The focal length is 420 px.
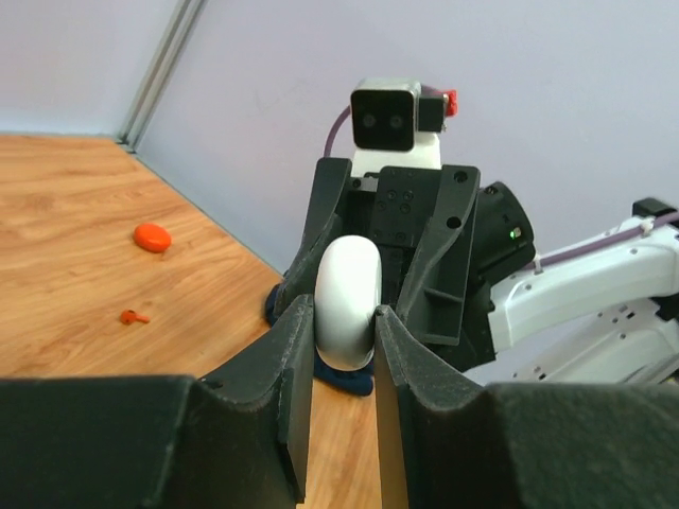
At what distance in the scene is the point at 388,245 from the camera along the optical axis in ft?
0.814

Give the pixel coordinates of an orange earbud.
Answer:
(132, 316)

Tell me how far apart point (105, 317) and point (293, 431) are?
0.424 m

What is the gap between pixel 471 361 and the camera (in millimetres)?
343

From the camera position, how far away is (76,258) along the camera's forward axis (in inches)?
18.74

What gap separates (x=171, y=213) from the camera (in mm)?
677

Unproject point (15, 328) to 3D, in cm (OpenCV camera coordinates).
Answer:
(-29.6, 6.3, 36.6)

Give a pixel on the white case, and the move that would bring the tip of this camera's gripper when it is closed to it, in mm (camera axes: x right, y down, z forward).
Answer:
(347, 302), offset (1, -4, -18)

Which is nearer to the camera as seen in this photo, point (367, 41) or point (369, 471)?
point (369, 471)

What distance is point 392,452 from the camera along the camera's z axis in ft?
0.273

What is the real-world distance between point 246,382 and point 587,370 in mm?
426

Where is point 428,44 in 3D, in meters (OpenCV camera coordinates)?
(0.133, -0.347, 0.666)

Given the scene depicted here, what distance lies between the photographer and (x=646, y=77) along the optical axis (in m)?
0.603

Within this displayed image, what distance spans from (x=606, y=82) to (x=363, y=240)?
26.09 inches

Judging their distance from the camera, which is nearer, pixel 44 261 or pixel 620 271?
pixel 620 271

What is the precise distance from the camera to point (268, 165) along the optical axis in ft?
2.582

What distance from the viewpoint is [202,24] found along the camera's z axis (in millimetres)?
751

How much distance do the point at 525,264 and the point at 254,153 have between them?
0.598 metres

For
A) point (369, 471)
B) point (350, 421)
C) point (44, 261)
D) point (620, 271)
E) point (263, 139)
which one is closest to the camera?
point (620, 271)

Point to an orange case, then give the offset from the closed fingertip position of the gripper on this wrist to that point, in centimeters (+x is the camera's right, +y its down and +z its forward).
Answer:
(152, 238), offset (-26.4, -4.6, 41.4)
